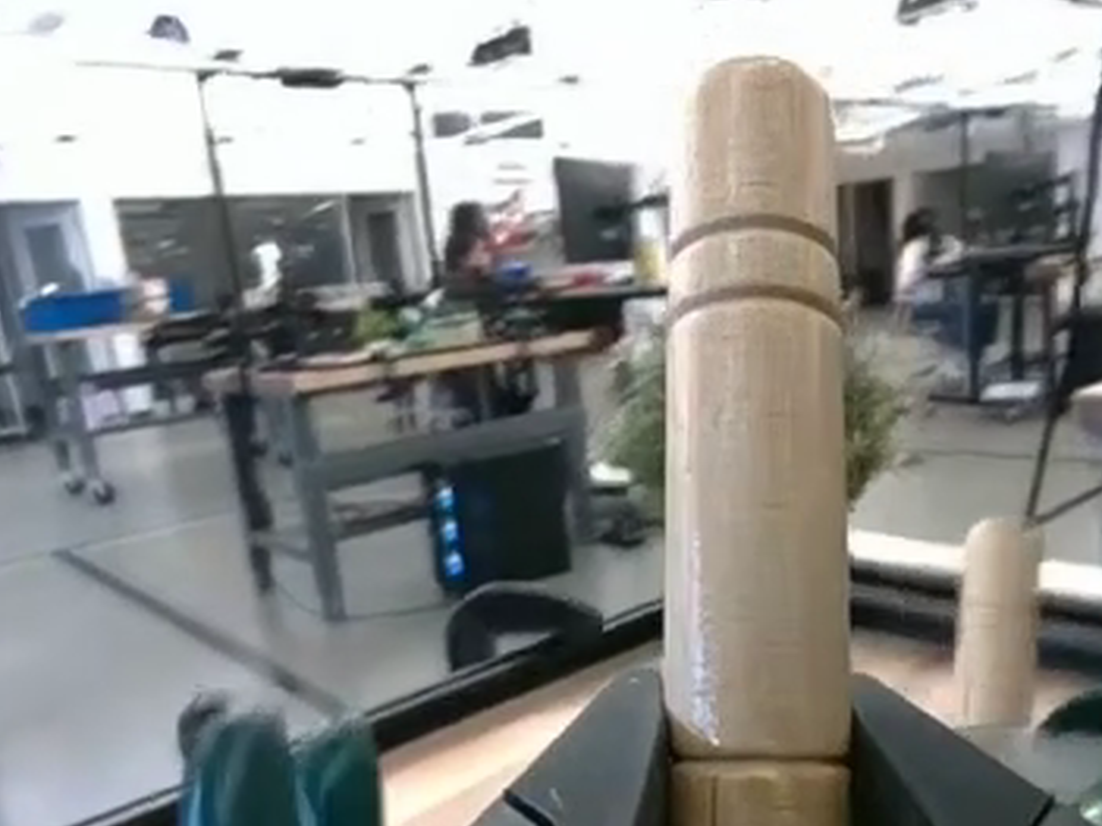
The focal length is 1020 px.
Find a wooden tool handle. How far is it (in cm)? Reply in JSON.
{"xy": [755, 519], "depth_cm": 9.0}
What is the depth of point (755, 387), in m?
0.09
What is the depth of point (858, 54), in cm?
471.8
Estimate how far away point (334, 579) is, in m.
3.46
